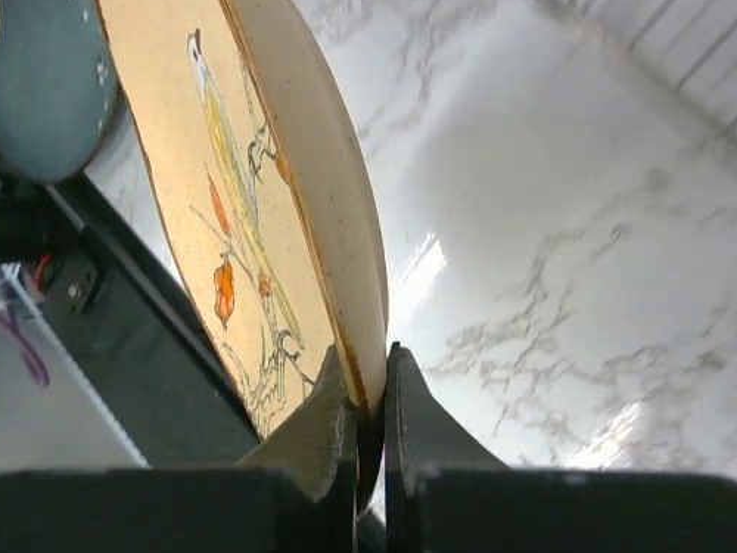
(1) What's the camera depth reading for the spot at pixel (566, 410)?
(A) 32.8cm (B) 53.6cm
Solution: A
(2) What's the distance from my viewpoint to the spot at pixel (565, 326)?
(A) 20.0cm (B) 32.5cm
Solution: B
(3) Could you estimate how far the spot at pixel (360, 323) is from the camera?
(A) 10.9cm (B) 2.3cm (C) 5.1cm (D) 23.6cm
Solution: A
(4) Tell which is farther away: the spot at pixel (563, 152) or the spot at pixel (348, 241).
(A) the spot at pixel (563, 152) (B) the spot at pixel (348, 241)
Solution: A
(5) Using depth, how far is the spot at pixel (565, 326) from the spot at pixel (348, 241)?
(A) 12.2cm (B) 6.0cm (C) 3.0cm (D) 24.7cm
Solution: D
